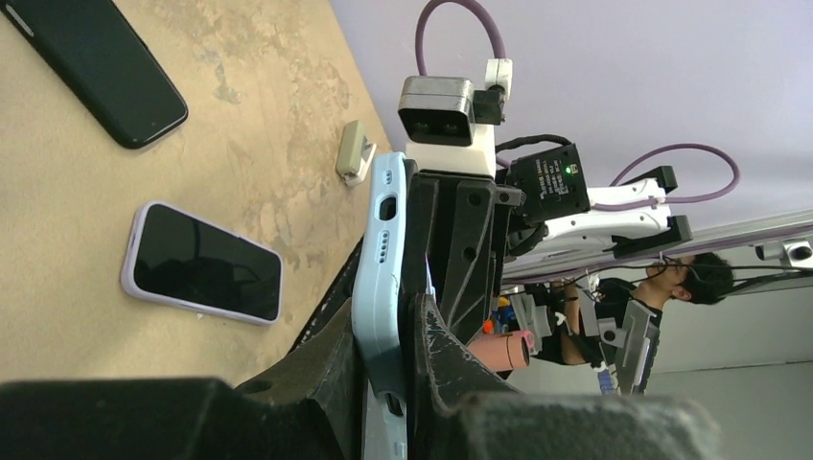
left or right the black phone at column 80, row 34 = left
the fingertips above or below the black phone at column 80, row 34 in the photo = below
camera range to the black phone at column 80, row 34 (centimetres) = 28.6
